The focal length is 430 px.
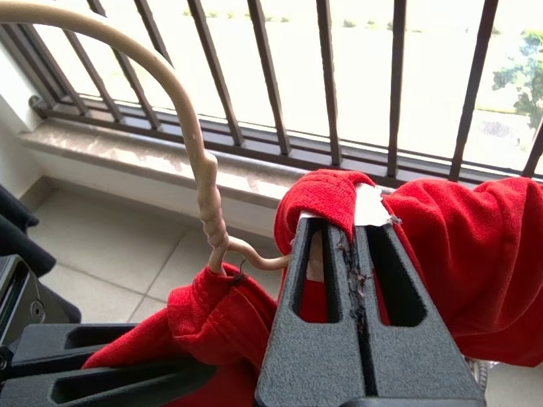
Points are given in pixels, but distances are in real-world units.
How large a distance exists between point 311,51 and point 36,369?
30.53 inches

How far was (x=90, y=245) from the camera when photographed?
1426mm

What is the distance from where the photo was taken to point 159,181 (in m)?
1.209

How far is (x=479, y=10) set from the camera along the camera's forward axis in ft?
2.092

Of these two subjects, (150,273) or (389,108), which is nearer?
(389,108)

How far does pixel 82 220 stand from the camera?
150.6cm

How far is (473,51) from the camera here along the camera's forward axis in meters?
0.689

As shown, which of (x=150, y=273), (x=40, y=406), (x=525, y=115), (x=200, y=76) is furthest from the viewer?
(x=150, y=273)

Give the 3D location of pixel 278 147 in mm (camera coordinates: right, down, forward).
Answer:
(18, -136, 1030)

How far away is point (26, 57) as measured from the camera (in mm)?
1292

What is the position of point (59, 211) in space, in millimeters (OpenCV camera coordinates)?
(-737, 29, 1554)

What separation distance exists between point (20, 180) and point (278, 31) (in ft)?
3.638

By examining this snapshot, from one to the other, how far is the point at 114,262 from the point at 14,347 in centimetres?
125.3

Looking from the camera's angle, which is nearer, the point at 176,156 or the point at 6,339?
the point at 6,339

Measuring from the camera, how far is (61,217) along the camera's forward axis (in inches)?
60.56

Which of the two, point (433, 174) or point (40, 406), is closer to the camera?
point (40, 406)

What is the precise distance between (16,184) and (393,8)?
1344 millimetres

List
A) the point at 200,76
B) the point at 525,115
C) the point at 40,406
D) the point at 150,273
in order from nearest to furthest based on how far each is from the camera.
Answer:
the point at 40,406, the point at 525,115, the point at 200,76, the point at 150,273

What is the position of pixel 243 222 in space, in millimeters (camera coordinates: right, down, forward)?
(-75, 53, 1190)

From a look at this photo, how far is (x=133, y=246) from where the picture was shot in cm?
138.4

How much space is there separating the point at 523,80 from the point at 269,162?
0.594m

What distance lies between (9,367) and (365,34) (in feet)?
2.471

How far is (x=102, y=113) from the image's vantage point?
4.240 feet
